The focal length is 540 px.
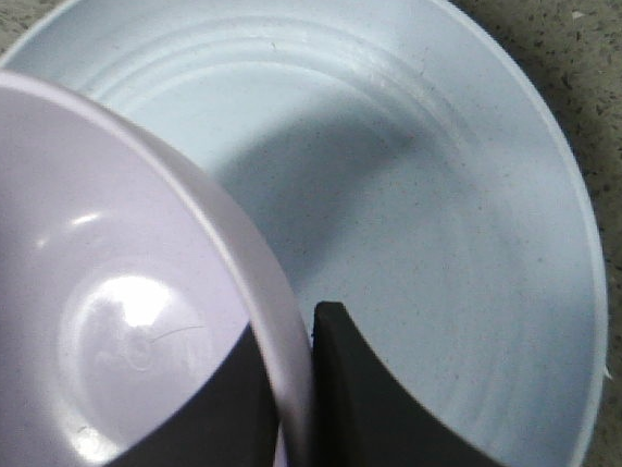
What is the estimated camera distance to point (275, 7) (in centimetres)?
17.0

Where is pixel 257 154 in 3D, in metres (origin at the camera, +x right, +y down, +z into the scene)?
(-0.018, -0.027, 0.179)

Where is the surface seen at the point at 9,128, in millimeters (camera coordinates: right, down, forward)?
(-65, -23, 116)

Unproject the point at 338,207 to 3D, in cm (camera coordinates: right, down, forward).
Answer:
(0.9, -0.8, 17.3)

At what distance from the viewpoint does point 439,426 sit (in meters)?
0.074

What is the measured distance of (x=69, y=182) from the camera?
13.7 cm

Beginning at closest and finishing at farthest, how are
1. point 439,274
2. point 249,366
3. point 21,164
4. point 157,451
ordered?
point 157,451 → point 249,366 → point 21,164 → point 439,274

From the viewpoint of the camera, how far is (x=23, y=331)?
6.07 inches

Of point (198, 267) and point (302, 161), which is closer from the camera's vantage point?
point (198, 267)

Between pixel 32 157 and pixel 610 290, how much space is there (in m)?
0.165

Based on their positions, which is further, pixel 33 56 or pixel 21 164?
pixel 33 56

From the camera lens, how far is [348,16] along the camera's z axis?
0.164 m

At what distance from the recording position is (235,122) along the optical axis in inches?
7.11

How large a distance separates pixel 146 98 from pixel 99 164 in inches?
2.54

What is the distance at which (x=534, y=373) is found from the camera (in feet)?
0.494

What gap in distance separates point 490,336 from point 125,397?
0.342ft

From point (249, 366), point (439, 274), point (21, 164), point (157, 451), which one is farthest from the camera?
point (439, 274)

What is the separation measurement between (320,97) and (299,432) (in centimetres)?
11.7

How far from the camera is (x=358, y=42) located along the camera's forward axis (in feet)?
0.543

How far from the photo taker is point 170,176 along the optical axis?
0.087 meters

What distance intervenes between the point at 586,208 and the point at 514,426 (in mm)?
62

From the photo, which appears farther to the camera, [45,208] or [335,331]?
[45,208]

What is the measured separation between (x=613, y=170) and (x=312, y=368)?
0.121 meters
